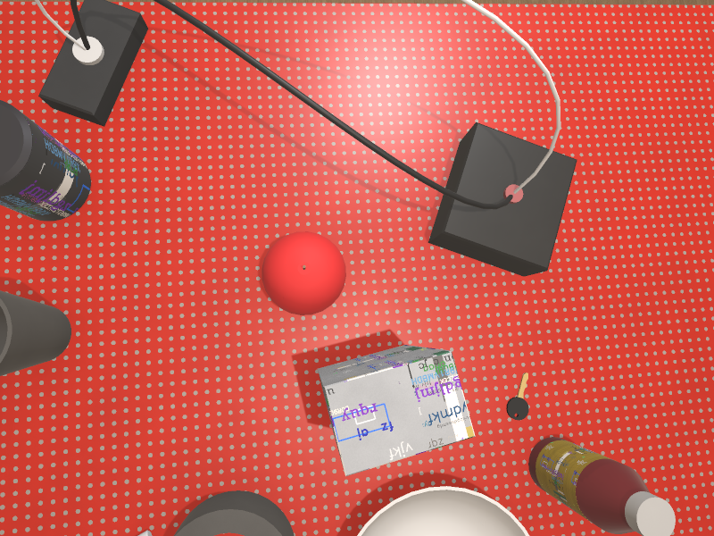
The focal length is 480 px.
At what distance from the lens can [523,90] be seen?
1.758 feet

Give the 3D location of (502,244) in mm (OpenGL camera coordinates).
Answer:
(137, 22, -452)

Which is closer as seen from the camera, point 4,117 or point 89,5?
point 4,117

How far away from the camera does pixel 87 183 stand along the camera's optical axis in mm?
461

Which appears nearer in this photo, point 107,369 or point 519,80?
point 107,369

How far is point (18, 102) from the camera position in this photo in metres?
0.47

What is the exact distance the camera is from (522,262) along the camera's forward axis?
455 mm

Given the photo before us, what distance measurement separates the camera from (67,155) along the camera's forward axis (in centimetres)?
42.6

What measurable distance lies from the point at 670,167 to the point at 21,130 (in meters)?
0.64

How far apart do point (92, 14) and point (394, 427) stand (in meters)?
0.47

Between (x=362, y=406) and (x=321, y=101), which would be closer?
(x=362, y=406)

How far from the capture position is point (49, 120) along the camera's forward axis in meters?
0.47

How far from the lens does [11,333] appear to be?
0.34 meters

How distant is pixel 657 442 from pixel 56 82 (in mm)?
699

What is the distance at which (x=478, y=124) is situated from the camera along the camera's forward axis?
46.6 cm

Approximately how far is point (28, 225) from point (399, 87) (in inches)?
15.73

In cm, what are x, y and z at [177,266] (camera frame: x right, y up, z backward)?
(-17.7, 0.1, -47.0)
